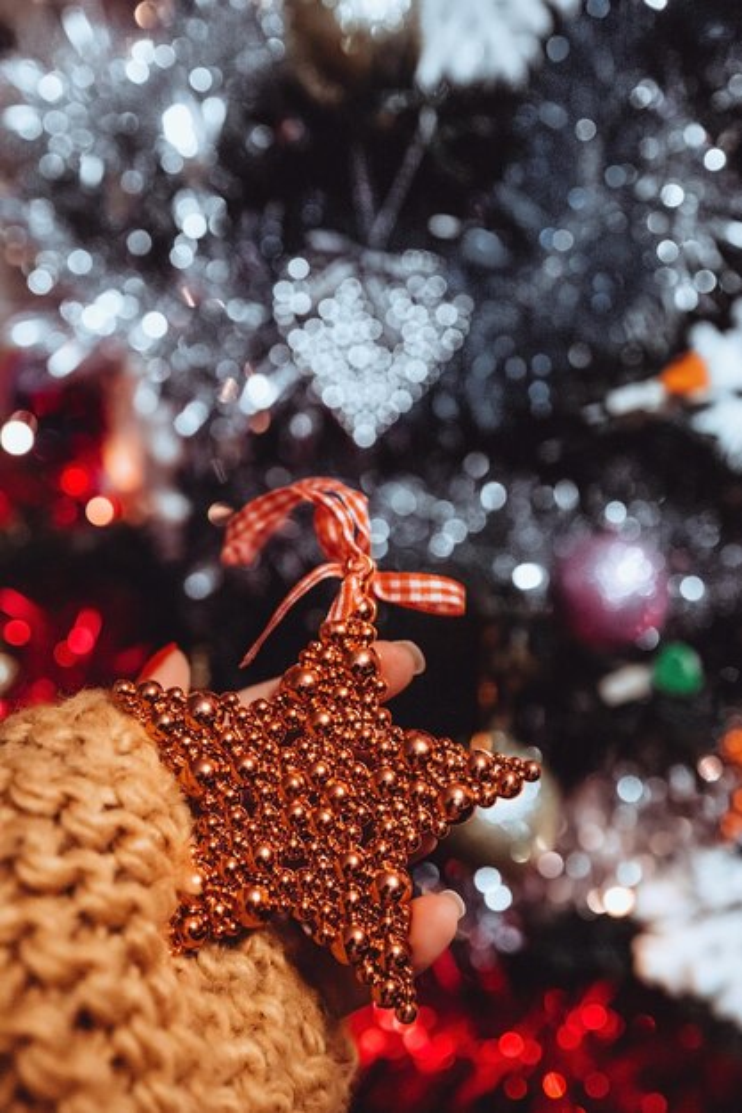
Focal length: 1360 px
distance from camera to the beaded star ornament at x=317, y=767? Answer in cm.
41.5 cm.
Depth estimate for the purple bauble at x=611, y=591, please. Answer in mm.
564 mm.
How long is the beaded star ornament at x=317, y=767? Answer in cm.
15.9 cm.
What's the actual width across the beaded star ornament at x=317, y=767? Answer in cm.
11.2 cm.
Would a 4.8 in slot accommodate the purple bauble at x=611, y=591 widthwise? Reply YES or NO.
YES.
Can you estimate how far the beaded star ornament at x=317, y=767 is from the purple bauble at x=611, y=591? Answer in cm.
19.5 cm.
